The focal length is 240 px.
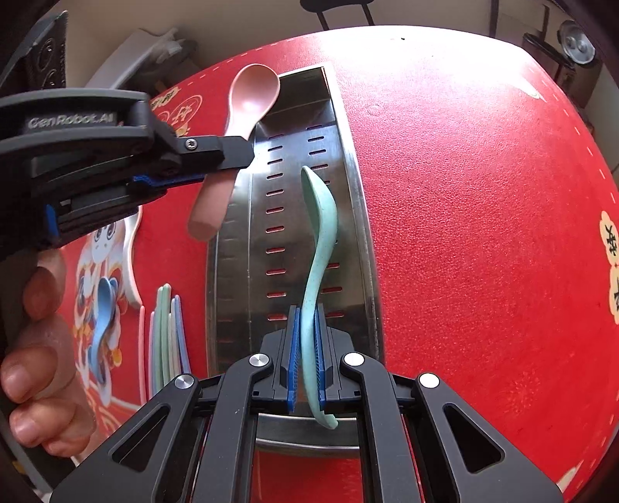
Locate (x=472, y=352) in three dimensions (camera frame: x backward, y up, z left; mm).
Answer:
(-114, -60, -105)

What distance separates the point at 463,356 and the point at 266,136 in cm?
23.9

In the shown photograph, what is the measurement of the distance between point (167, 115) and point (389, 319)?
1.389ft

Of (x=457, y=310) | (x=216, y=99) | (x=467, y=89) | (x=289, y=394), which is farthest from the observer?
(x=216, y=99)

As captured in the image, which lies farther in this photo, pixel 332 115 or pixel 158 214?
pixel 158 214

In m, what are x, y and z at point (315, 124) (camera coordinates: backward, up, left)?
(-0.193, 0.120, -0.009)

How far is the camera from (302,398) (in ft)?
0.438

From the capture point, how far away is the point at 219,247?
14.1 cm

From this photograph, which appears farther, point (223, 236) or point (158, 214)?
point (158, 214)

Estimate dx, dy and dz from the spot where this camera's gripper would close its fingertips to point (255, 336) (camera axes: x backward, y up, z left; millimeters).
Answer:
(-27, -18, 36)

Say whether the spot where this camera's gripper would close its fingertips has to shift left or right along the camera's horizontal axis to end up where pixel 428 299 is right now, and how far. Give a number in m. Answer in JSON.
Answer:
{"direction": "right", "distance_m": 0.075}

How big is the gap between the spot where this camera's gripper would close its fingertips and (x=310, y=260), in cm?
4.6

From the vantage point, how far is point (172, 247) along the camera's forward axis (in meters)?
0.203

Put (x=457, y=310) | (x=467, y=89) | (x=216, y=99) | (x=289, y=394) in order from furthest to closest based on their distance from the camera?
(x=216, y=99)
(x=467, y=89)
(x=457, y=310)
(x=289, y=394)

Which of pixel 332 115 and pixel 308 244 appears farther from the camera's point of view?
pixel 332 115

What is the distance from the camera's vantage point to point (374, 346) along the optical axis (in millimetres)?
99

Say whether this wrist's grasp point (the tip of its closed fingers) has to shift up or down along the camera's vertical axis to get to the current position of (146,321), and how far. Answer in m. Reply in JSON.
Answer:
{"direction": "down", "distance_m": 0.027}

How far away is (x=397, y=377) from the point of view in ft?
0.228

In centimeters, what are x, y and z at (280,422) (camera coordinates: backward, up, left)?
(-12.0, -10.1, 1.5)

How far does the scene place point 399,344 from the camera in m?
0.131

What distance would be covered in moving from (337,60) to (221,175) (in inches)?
9.56

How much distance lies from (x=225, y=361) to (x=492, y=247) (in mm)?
187

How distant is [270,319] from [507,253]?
173 mm

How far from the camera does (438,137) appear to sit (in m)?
0.158

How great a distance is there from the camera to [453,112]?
159 millimetres

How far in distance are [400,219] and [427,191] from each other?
0.031 m

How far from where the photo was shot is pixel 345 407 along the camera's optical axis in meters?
0.063
